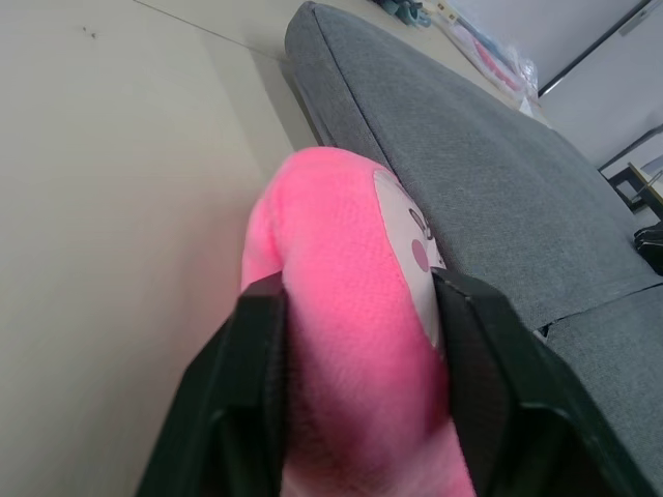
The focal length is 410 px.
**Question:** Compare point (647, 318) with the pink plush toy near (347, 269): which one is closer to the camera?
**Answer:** The pink plush toy near (347, 269)

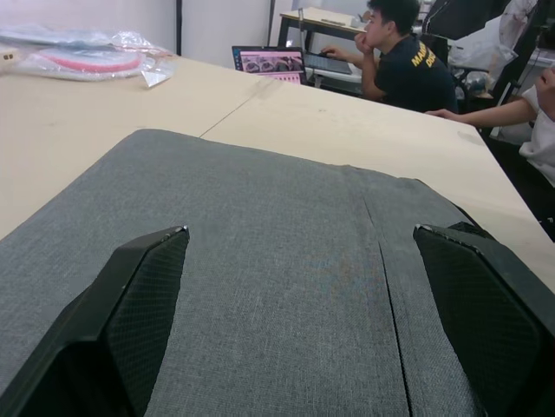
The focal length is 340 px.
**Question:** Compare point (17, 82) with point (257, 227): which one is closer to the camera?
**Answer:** Point (257, 227)

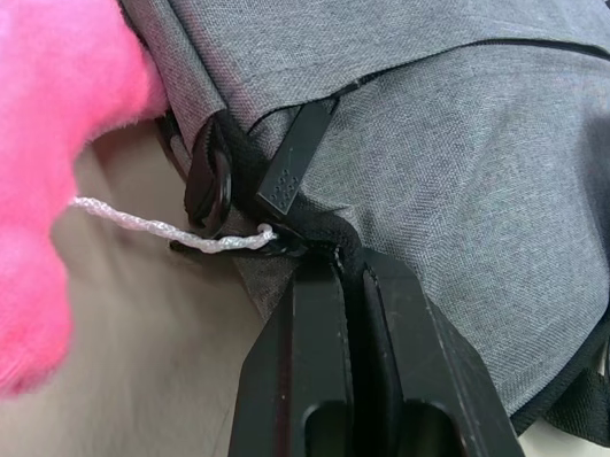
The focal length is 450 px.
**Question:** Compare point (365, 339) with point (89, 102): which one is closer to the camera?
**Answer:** Point (365, 339)

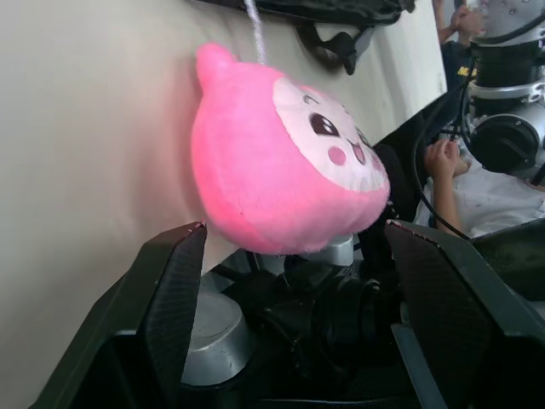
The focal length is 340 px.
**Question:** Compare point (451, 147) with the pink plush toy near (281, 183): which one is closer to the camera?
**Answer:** The pink plush toy near (281, 183)

